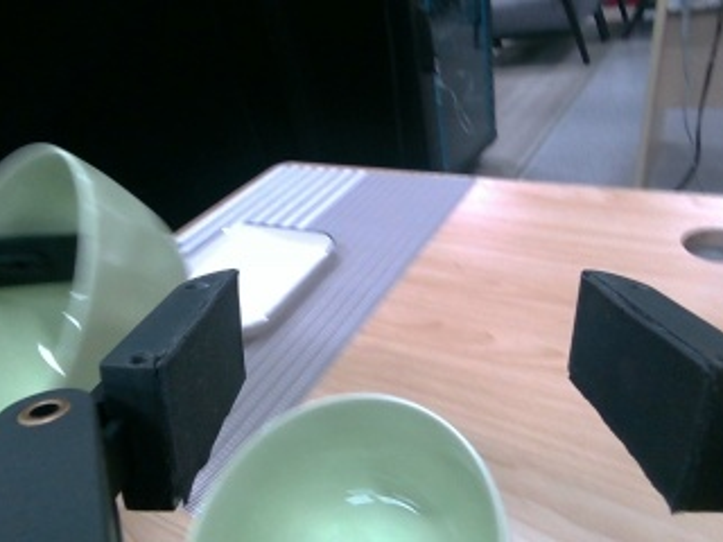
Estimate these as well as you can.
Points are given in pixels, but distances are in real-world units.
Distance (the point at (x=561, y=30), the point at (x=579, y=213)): 3056 millimeters
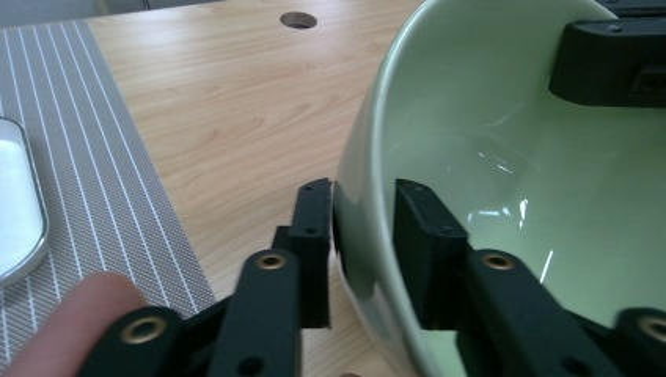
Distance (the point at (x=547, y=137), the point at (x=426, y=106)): 72 millimeters
